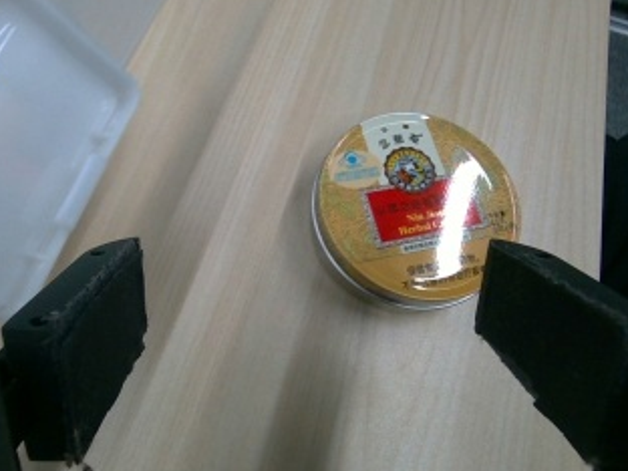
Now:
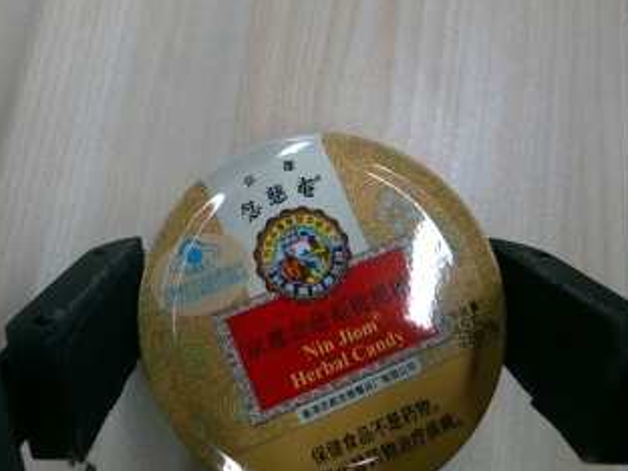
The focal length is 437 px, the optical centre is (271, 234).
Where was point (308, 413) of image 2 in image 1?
[407, 248]
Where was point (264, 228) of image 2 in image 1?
[390, 154]
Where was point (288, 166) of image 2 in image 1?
[405, 126]
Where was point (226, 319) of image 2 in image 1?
[366, 193]
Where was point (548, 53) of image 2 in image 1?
[553, 112]
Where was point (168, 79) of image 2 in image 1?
[325, 86]
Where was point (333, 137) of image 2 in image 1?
[431, 117]
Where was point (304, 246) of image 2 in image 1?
[411, 166]
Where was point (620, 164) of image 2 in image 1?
[595, 180]
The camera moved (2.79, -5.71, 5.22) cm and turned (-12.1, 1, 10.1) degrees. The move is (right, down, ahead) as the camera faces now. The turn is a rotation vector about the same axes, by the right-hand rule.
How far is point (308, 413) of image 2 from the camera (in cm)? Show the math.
Same point in image 1: (407, 248)
Lens distortion: small
With the camera's turn undone = (407, 248) rotated by (12.1, -1, -10.1) degrees = (394, 131)
Disparity in y = 131 − 413 = -282 px
Pixels from centre = 131 − 234 = -103 px
Depth = (focal length × move down − pixels from centre × move ahead) ÷ disparity = (437 × (-5.71) − (-103) × 5.22) ÷ (-282) = (-2495.27 − (-537.66)) ÷ (-282) = -1957.61 ÷ (-282) = 6.9 cm
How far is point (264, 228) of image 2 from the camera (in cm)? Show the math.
Same point in image 1: (390, 154)
Lens distortion: small
With the camera's turn undone = (390, 154) rotated by (12.1, -1, -10.1) degrees = (364, 33)
Disparity in y = 33 − 228 = -195 px
Pixels from centre = 33 − 234 = -201 px
Depth = (focal length × move down − pixels from centre × move ahead) ÷ disparity = (437 × (-5.71) − (-201) × 5.22) ÷ (-195) = (-2495.27 − (-1049.22)) ÷ (-195) = -1446.05 ÷ (-195) = 7.4 cm
